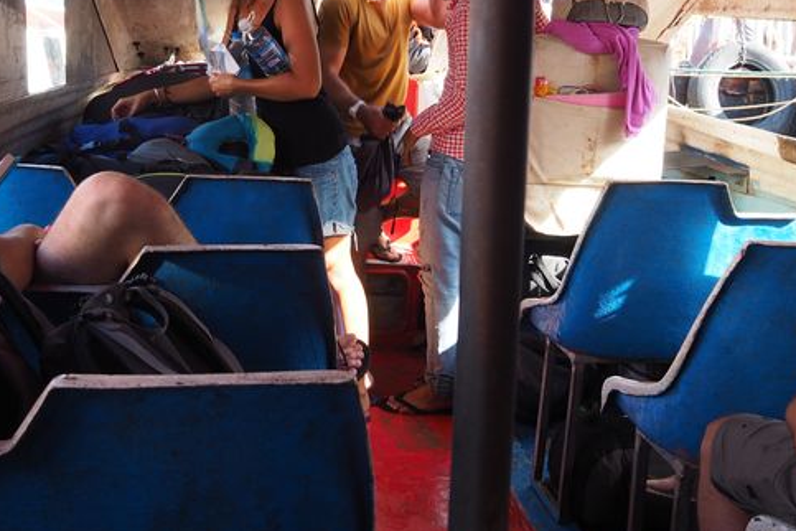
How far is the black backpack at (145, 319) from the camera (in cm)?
129.1
